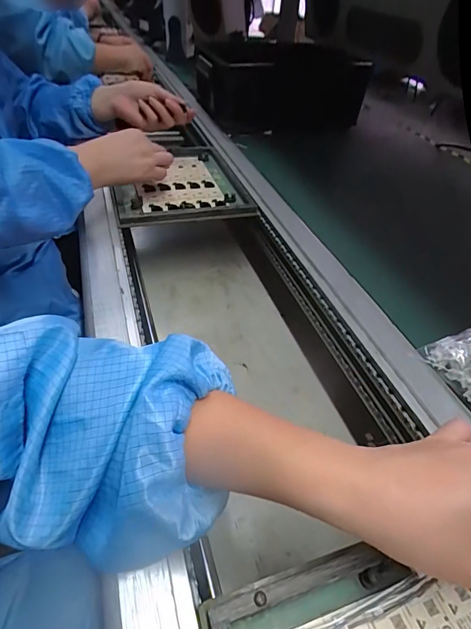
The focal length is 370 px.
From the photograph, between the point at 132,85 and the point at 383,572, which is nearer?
the point at 383,572

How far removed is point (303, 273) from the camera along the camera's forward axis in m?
0.465

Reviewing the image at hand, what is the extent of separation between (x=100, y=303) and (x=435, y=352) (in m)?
0.337

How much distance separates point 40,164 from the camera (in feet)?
1.313

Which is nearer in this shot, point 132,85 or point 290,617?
point 290,617

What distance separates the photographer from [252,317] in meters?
0.539

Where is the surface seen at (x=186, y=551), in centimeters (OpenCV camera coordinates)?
(-3.2, 15.4, 23.9)

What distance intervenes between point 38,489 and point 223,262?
0.480 meters

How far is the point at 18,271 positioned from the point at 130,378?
0.464 metres

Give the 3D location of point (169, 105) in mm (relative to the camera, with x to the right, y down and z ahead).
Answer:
(-110, -349, 617)

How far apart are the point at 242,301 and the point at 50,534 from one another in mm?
406

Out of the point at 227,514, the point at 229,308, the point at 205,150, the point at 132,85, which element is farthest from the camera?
the point at 205,150

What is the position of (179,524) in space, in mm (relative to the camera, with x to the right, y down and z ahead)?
(-31, 114, 201)

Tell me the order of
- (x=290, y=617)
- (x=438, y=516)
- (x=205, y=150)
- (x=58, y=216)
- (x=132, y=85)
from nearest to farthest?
(x=438, y=516) → (x=290, y=617) → (x=58, y=216) → (x=132, y=85) → (x=205, y=150)

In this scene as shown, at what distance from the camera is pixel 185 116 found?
656 mm

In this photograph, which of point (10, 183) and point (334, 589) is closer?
point (334, 589)

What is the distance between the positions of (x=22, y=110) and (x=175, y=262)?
1.345 feet

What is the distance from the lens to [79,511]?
20.7 centimetres

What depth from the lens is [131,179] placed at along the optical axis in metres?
0.516

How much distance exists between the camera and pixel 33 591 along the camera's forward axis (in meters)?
0.358

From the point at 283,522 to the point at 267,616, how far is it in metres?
0.134

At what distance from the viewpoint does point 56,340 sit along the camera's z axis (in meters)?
0.233

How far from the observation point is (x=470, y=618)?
0.729ft
